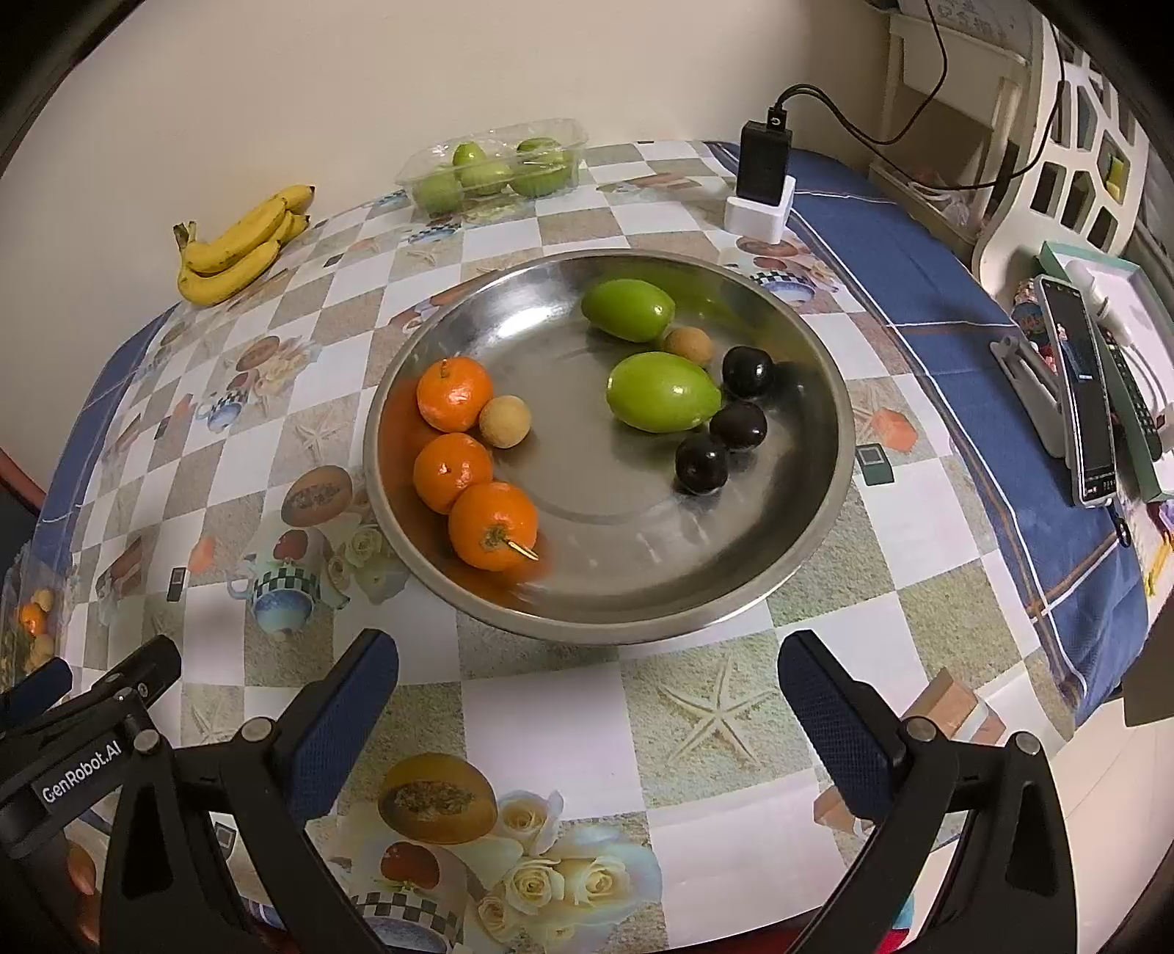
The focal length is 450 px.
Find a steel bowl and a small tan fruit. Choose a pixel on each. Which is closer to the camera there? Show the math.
Steel bowl: pixel (837, 410), depth: about 18.0 cm
Small tan fruit: pixel (503, 420), depth: about 21.0 cm
Compare the depths: 18.0 < 21.0
Closer: steel bowl
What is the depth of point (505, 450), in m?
0.226
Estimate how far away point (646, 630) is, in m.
0.145
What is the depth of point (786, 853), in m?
0.121
